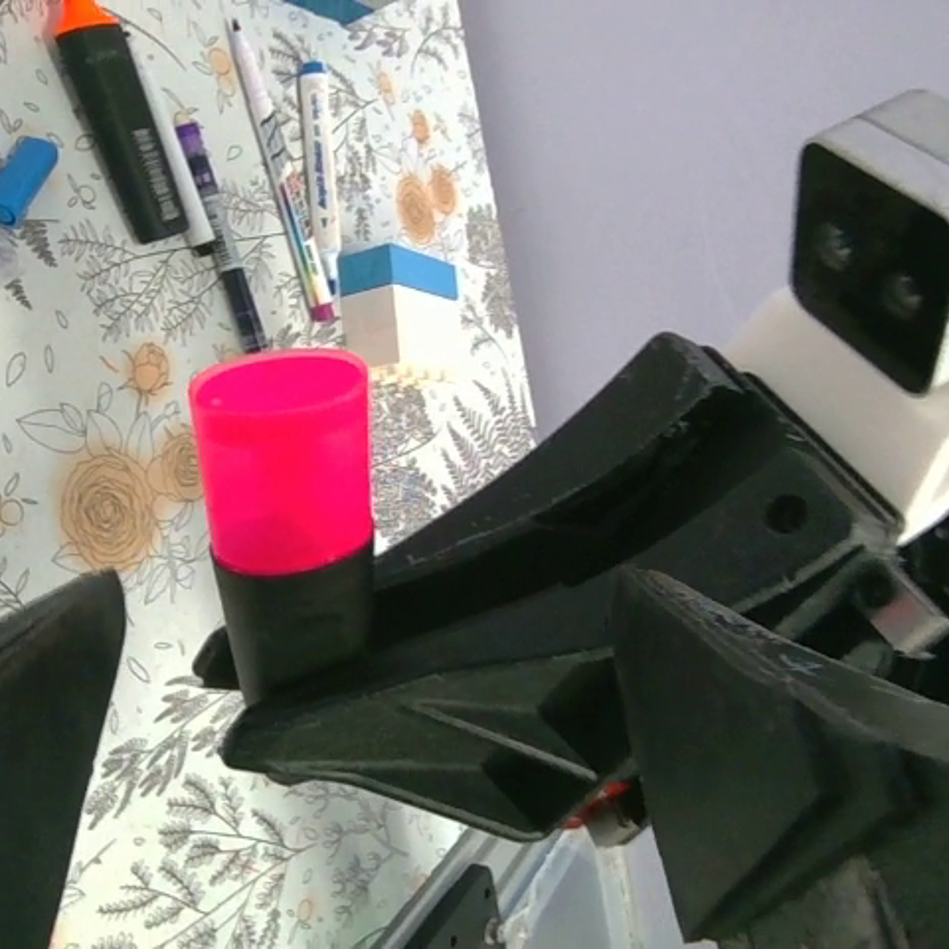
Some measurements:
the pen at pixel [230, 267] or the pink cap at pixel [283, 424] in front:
pink cap
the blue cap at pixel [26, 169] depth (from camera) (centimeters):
27.0
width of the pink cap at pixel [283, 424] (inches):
1.0
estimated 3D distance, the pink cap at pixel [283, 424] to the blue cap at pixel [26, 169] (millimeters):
204
